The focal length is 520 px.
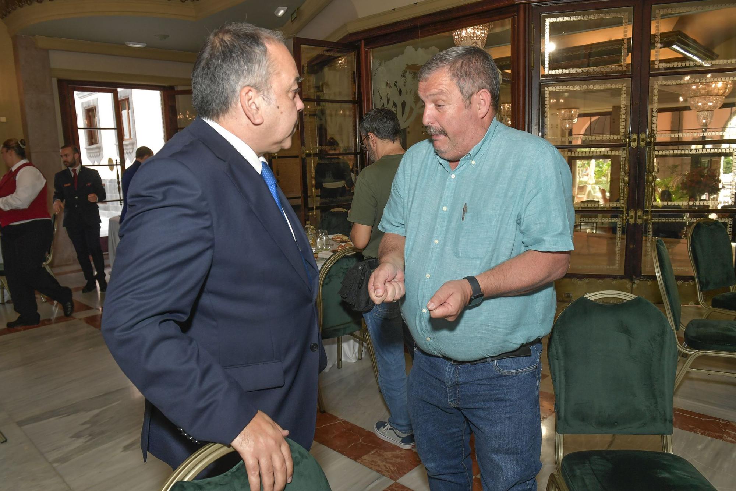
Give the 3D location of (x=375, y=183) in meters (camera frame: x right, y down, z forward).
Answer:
(0.03, -0.29, 2.47)

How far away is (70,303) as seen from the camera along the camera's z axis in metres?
5.15

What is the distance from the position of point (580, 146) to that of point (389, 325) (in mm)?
3309

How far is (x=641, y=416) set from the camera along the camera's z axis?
1.62 m

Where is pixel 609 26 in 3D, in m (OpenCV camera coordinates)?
(2.17, -1.97, 4.70)

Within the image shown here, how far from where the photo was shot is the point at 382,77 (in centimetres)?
582

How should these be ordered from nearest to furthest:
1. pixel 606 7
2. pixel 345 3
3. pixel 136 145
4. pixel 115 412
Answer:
1. pixel 115 412
2. pixel 606 7
3. pixel 345 3
4. pixel 136 145

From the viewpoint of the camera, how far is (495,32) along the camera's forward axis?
4.90 m

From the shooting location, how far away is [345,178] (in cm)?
569

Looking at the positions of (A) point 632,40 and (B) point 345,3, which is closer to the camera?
(A) point 632,40

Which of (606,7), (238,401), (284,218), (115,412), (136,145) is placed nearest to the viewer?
(238,401)

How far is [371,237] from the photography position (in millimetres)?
2590

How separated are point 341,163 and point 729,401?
397 centimetres

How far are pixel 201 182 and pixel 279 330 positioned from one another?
1.21 ft

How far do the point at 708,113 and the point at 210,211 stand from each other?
510 cm

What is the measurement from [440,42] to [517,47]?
102cm

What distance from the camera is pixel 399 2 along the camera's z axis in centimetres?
530

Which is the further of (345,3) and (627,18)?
(345,3)

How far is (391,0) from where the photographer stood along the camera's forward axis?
17.6 ft

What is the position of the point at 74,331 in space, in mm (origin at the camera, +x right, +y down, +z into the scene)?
(-2626, 768, 4664)

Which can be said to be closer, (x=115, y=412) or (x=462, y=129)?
(x=462, y=129)

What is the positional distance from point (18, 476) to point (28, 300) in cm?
279

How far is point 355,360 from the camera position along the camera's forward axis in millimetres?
3818
